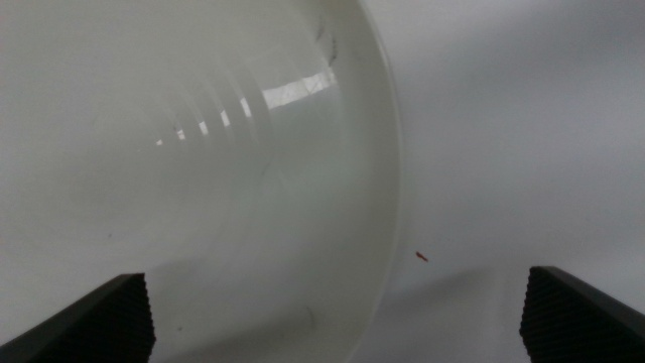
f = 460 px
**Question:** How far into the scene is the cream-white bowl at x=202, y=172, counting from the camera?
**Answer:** 140 mm

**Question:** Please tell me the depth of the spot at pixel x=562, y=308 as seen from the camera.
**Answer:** 103 mm

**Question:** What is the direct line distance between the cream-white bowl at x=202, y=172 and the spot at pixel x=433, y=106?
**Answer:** 73 mm

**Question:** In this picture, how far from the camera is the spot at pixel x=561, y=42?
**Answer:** 135 mm

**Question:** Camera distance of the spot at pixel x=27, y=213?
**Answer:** 142 mm

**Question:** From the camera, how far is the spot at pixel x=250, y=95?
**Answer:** 138 mm

